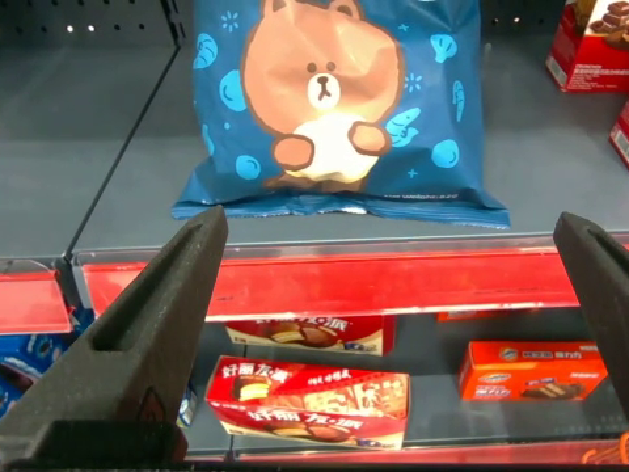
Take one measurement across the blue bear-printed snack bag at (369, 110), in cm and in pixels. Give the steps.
True span ~ 16.8 cm
Opposite edges: (195, 104), (482, 114)
Apparent span = sqrt((482 - 195)**2 + (114 - 104)**2) = 287 px
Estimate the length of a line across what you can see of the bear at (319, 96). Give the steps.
True span ~ 8.4 cm
Opposite edges: (245, 96), (400, 96)
Apparent span = 400 - 245 = 155 px
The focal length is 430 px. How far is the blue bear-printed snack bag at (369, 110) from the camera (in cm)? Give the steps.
Distance = focal length * true span / apparent span = 430 * 16.8 / 287 = 25.2 cm
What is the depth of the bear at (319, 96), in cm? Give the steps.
Distance = focal length * true span / apparent span = 430 * 8.4 / 155 = 23.3 cm
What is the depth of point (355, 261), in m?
0.27
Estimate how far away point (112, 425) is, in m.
0.06
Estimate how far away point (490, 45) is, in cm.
44.1
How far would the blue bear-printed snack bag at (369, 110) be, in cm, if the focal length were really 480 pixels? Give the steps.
Distance = focal length * true span / apparent span = 480 * 16.8 / 287 = 28.1 cm
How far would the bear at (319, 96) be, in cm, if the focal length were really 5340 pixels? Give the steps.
Distance = focal length * true span / apparent span = 5340 * 8.4 / 155 = 289.4 cm
